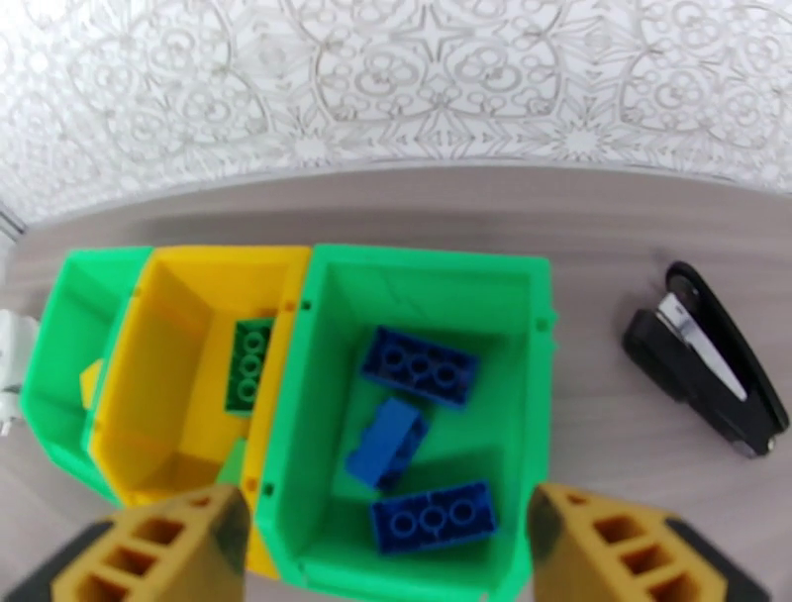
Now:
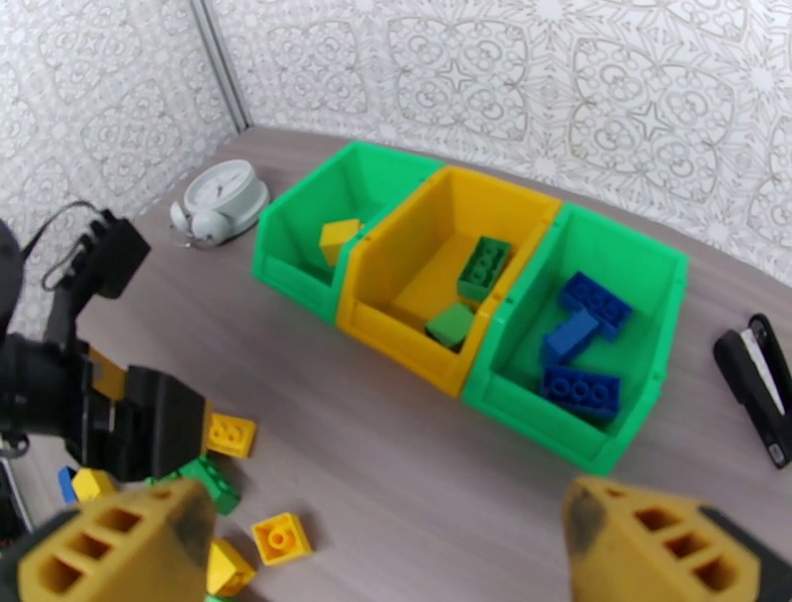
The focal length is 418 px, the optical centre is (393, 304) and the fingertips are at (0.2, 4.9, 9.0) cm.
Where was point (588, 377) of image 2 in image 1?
[440, 496]
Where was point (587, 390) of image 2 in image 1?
[443, 515]
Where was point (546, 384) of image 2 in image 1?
[382, 527]
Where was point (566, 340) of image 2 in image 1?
[382, 453]
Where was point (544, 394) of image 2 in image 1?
[381, 544]
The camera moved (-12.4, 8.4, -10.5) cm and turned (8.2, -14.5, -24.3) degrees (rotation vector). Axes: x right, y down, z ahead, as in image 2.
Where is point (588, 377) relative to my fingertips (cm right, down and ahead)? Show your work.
Same point in image 1: (440, 496)
Lens distortion: small
With the camera's turn undone = (440, 496) rotated by (-8.2, 14.5, 24.3) degrees = (448, 608)
Parallax in y = 608 - 377 = 231 px
Pixels from centre = 608 - 304 = 304 px
Depth = (focal length · move down - pixels from centre · move ahead) / parallax = (418 · 8.4 - 304 · (-10.5)) / 231 = (3511.2 - (-3192)) / 231 = 6703.2 / 231 = 29.0 cm
Right of the camera ≈ 15.0 cm
Down from the camera ≈ 5.6 cm
Offset = (right, down, depth) - fingertips = (15.0, 5.6, 29.0) - (0.2, 4.9, 9.0) = (14.8, 0.7, 20.0) cm
Would the fingertips close on that exact spot? no
